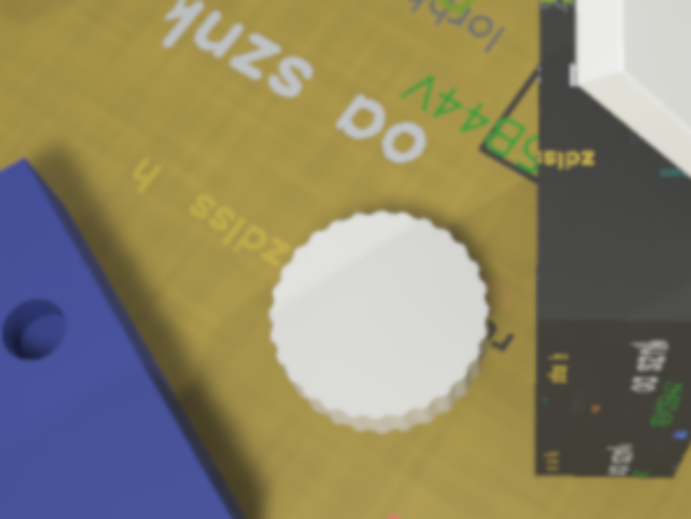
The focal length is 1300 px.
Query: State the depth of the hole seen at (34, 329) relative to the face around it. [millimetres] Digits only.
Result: 12
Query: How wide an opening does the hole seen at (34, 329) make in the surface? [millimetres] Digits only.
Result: 16
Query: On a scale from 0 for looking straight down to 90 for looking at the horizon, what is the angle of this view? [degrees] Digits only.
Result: 23
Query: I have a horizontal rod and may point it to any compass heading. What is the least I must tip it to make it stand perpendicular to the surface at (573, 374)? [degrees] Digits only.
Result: 0
